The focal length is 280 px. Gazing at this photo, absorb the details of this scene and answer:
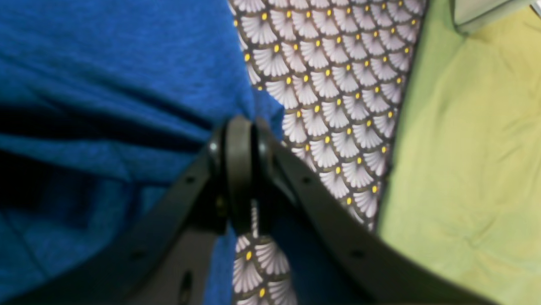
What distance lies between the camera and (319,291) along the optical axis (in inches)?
2.68

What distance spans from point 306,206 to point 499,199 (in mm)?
383

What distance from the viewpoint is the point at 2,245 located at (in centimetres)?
13.0

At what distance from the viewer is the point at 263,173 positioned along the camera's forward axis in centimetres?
9.2

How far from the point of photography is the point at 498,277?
0.328 m

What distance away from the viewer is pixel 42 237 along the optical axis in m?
0.140

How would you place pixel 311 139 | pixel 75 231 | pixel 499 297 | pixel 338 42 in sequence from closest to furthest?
pixel 75 231 < pixel 311 139 < pixel 338 42 < pixel 499 297

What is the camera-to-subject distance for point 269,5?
240mm

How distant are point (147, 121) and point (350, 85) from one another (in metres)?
0.195

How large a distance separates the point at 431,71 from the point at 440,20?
0.078 meters

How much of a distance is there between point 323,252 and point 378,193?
0.726 ft

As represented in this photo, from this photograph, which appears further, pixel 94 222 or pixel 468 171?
pixel 468 171

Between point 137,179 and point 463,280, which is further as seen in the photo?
point 463,280

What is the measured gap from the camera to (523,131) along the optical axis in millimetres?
400

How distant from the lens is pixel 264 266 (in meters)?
0.203

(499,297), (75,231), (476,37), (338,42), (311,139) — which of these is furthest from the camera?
(476,37)

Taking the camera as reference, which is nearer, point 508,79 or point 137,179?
point 137,179

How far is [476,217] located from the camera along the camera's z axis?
32.1cm

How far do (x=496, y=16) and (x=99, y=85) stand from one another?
0.413 m

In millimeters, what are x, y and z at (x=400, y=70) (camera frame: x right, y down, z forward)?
(137, -87, 308)

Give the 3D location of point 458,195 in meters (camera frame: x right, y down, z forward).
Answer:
(0.201, 0.047, 0.311)

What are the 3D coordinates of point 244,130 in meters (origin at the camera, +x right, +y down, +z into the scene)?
(-0.010, -0.008, 0.098)

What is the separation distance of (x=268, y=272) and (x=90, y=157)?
14.2 centimetres
